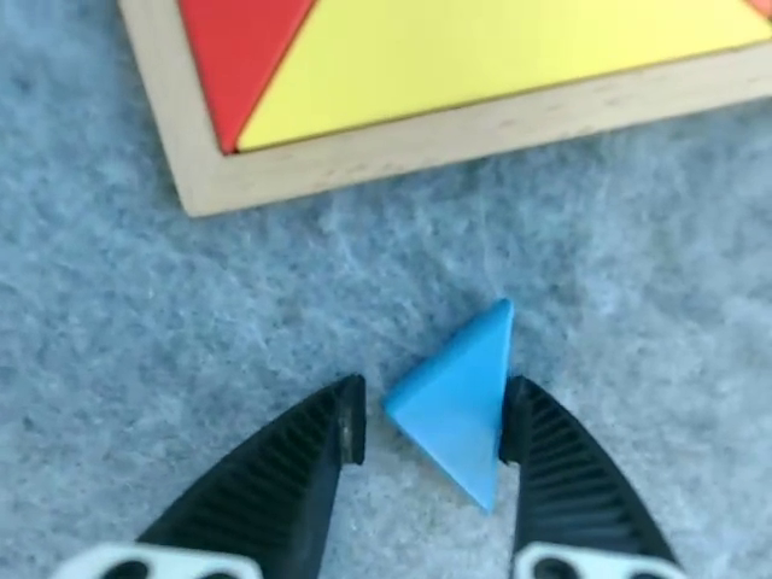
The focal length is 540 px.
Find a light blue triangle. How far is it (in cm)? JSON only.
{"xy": [446, 403], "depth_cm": 10.9}
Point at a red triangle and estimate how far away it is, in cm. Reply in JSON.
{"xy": [239, 39], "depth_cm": 9.0}
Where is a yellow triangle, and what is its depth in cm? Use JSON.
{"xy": [368, 60], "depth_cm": 9.1}
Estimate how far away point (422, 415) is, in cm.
11.1
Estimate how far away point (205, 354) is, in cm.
11.4
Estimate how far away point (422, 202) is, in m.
0.107
